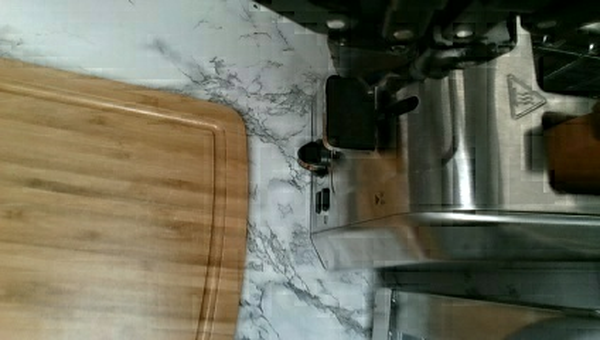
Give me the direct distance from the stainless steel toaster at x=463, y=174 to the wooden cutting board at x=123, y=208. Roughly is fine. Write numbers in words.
Twenty-three centimetres
